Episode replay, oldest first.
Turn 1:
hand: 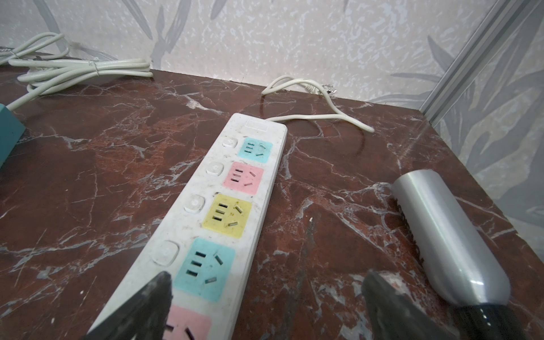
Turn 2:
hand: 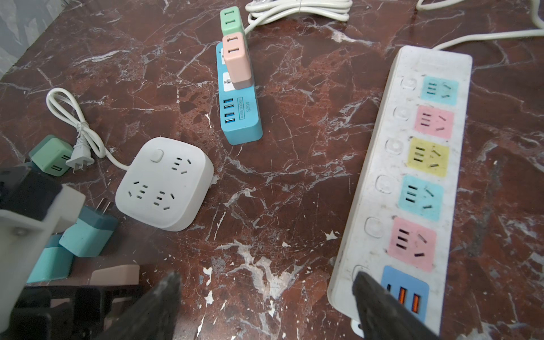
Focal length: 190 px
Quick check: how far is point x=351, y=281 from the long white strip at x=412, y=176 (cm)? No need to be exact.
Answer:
11 centimetres
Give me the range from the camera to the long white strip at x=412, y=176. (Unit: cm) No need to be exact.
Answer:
19 centimetres
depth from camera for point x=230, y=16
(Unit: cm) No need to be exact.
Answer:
25 centimetres
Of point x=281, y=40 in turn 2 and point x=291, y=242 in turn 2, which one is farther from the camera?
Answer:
point x=281, y=40 in turn 2
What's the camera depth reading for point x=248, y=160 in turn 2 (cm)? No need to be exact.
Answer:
25 centimetres
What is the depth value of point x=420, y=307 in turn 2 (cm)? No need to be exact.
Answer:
15 centimetres
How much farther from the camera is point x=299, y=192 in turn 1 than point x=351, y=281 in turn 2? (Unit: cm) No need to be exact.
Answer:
6 centimetres
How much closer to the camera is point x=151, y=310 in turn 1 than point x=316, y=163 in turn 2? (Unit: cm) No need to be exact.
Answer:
16 centimetres
